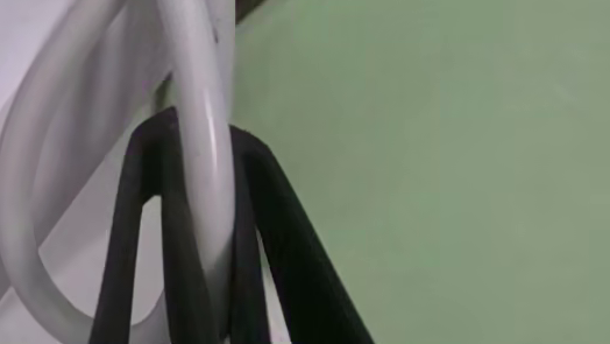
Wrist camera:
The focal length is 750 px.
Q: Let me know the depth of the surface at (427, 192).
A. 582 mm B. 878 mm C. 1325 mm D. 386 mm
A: D
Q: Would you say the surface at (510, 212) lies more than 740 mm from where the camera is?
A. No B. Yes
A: A
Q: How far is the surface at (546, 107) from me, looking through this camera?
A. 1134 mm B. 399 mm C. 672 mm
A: B
